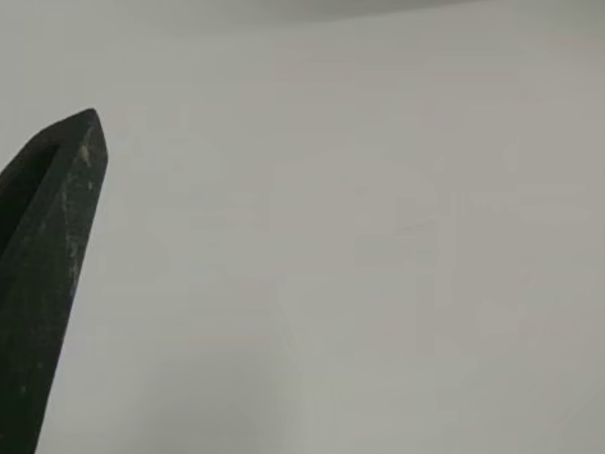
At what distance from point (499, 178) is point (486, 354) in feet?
0.273

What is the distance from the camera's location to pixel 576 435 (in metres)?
0.307

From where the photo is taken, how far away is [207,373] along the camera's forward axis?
33.7 cm

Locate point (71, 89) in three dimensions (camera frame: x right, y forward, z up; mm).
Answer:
(-116, 421, 70)

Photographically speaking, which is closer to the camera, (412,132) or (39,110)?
(412,132)

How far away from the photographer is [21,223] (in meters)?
0.099

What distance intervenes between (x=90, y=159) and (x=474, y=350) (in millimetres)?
238

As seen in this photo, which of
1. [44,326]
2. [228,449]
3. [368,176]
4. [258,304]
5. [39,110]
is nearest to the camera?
[44,326]

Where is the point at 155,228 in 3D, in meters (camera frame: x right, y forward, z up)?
(-0.065, 0.374, 0.000)

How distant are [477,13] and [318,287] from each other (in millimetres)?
172

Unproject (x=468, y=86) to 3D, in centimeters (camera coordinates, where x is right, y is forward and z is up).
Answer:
(8.1, 39.4, 6.8)

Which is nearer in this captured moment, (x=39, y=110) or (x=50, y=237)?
(x=50, y=237)

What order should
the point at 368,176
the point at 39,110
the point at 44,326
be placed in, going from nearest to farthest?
1. the point at 44,326
2. the point at 368,176
3. the point at 39,110

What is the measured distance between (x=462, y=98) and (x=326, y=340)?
0.137 m

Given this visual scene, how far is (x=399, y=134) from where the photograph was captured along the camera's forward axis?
1.261 ft

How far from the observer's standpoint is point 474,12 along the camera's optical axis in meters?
0.418

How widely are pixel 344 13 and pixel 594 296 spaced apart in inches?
7.65

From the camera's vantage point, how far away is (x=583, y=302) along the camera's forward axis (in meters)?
0.332

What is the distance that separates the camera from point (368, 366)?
0.330 metres

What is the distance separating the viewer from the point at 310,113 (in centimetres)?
39.6

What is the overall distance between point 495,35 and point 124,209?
0.200m

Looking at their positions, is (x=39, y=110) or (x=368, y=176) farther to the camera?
(x=39, y=110)

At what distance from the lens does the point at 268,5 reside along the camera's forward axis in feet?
1.429
